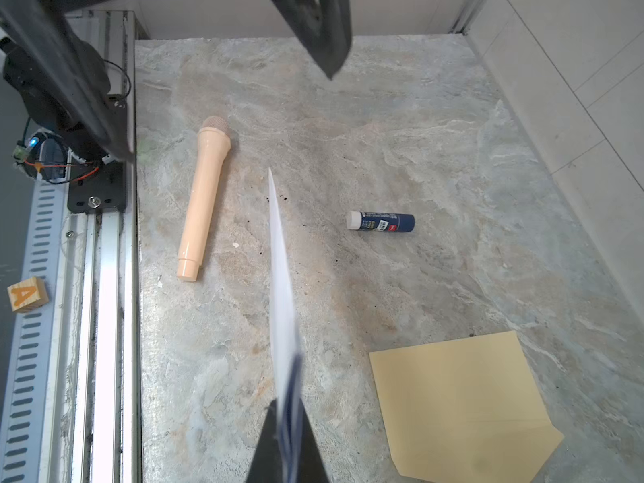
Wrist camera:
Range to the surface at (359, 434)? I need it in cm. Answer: approximately 31 centimeters
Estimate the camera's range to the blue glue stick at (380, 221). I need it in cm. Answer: approximately 42 centimeters
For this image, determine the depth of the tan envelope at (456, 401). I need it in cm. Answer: approximately 36 centimeters
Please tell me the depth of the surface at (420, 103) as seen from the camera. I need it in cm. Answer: approximately 58 centimeters
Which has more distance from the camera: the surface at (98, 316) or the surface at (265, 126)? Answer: the surface at (265, 126)
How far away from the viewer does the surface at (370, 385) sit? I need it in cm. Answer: approximately 34 centimeters
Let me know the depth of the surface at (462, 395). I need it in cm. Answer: approximately 36 centimeters
